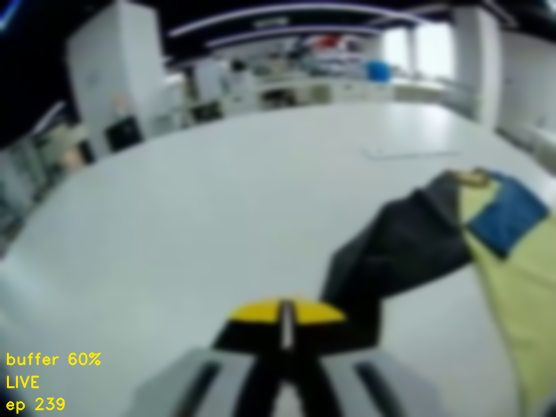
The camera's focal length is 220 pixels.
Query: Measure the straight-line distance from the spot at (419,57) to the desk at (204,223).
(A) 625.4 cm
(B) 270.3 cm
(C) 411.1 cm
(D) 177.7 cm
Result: A
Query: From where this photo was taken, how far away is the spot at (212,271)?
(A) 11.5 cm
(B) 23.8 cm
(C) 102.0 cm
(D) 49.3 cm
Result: B
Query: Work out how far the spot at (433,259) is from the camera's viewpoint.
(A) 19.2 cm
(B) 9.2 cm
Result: A
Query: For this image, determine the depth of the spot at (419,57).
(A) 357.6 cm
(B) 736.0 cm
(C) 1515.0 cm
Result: A
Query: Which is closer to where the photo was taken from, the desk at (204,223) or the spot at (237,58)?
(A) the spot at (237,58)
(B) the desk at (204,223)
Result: B
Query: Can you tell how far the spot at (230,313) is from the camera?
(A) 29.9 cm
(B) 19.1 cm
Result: B
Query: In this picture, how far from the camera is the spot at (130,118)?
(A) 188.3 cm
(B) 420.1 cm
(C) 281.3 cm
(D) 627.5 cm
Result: A
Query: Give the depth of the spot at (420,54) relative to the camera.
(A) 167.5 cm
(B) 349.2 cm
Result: B
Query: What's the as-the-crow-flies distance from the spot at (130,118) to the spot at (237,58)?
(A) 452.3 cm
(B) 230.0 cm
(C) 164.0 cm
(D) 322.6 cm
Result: A
